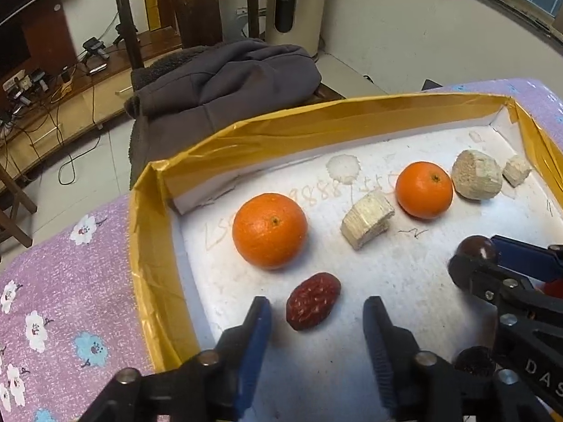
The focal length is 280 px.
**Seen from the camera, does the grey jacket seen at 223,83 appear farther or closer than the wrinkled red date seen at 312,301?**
farther

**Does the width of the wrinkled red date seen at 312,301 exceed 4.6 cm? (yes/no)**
No.

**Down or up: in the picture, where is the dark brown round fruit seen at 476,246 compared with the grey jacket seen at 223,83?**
down

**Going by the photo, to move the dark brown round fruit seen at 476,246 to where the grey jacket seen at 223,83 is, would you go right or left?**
left

